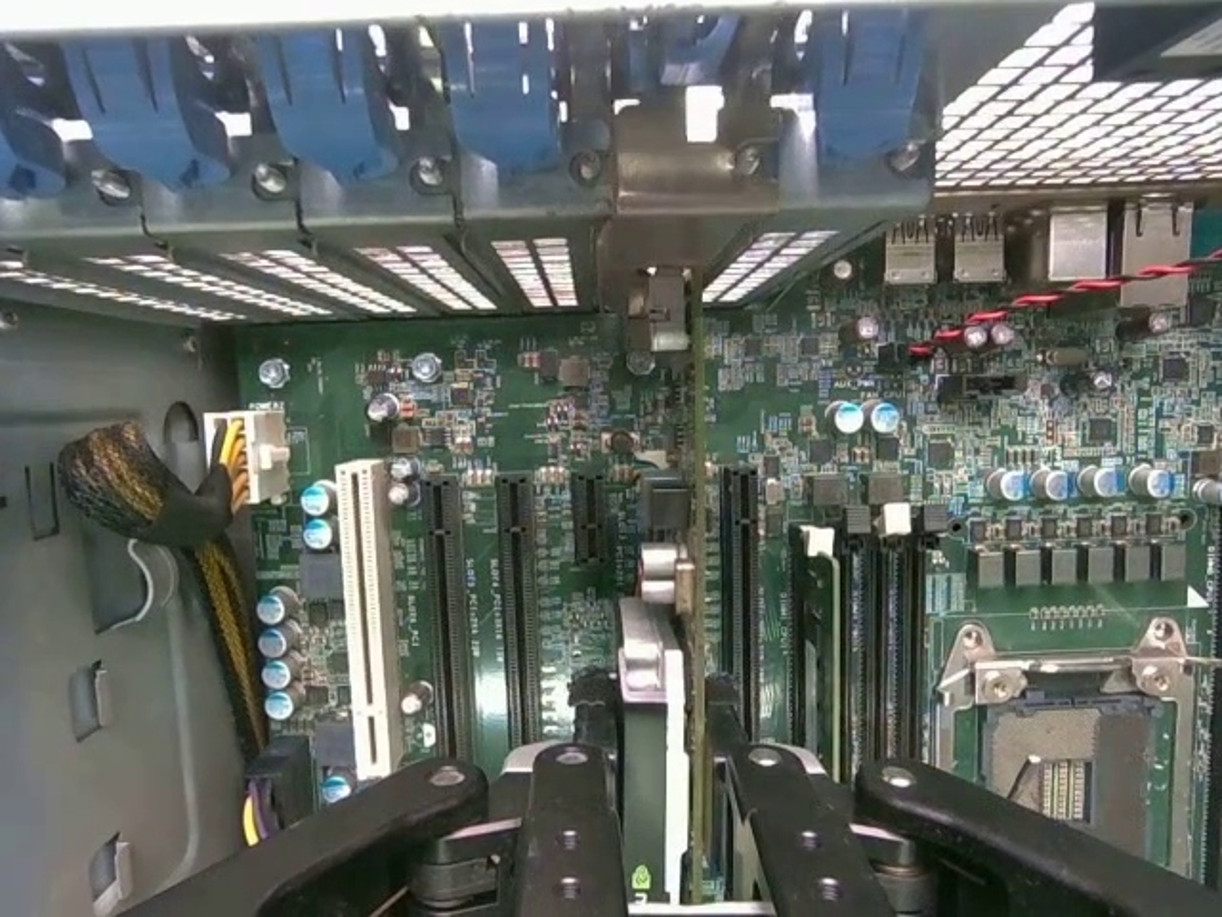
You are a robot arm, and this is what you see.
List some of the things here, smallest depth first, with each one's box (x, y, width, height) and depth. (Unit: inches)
black cable bundle: [59, 422, 208, 340], 5.5 in
green motherboard: [239, 248, 983, 627], 8.2 in

